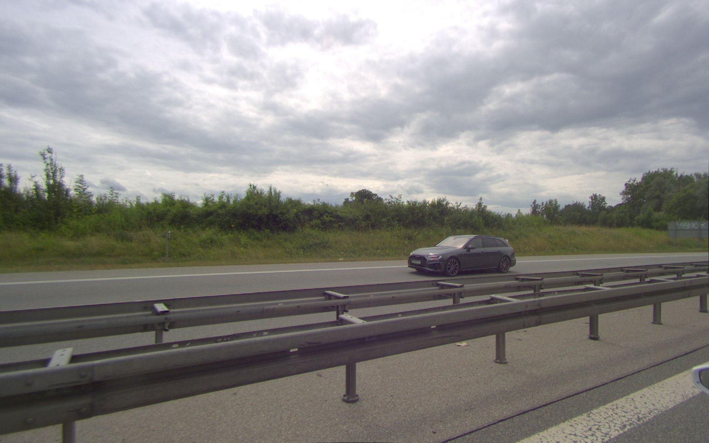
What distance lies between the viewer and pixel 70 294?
794cm

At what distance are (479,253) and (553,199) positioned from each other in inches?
1383

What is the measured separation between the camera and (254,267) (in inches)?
511

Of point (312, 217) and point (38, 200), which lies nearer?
point (38, 200)

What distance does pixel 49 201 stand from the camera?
1715cm

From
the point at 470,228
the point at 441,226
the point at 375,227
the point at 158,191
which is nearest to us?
the point at 158,191

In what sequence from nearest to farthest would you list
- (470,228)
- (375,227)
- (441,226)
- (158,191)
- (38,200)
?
1. (38,200)
2. (158,191)
3. (375,227)
4. (441,226)
5. (470,228)

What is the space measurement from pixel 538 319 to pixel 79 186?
78.5 feet

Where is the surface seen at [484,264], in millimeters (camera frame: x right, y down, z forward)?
(4817, 1484, 13760)

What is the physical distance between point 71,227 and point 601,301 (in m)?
20.3

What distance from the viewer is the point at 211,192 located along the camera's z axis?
72.9 ft

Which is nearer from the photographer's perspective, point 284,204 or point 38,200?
point 38,200

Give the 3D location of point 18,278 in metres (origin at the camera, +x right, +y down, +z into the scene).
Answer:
(-8.99, 1.39, 9.65)

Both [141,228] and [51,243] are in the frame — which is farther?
[141,228]

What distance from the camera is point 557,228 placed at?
35.5 m

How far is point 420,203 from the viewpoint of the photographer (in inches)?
1172

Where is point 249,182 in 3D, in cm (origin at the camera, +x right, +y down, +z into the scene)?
(-700, -261, 2352)

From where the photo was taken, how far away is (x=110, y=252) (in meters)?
16.0

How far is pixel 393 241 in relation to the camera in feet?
78.9

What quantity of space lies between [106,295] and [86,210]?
1434 centimetres

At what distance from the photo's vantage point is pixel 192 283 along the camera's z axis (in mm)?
9614

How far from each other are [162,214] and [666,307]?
21202 mm

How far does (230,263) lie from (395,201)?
1696cm
